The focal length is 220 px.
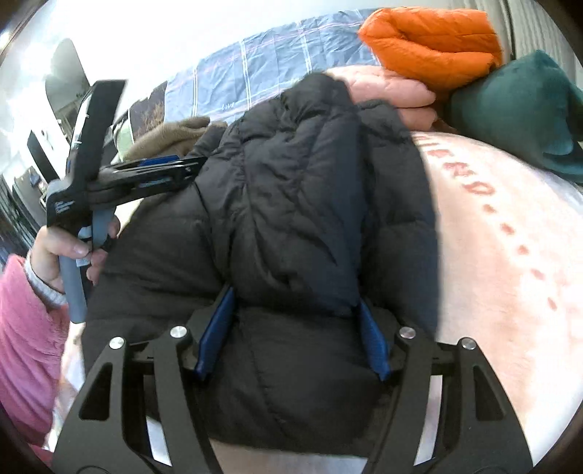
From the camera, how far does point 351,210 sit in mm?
102

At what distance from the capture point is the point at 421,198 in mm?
102

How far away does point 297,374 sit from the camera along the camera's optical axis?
77mm

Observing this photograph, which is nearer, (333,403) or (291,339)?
(333,403)

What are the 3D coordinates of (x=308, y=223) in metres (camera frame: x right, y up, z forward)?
(0.006, 0.004, 0.097)

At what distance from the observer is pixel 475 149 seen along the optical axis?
0.175m

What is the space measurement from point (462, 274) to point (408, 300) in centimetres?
4.7

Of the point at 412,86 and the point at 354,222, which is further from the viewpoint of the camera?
the point at 412,86

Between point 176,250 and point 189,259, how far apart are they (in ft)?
0.033

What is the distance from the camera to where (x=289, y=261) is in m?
0.094

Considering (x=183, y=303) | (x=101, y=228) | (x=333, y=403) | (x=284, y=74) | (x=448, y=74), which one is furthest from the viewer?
(x=284, y=74)

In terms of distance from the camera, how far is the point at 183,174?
0.167 m

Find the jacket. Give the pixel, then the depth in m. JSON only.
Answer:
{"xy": [291, 182], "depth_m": 0.108}

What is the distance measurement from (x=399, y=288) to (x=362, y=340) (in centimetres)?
2.9

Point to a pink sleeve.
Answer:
(25, 346)

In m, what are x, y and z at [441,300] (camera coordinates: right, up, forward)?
(0.079, -0.036, 0.096)

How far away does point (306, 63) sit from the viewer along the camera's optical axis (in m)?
0.790

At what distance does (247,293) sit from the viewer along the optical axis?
10.6 centimetres

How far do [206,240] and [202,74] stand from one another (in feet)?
4.126
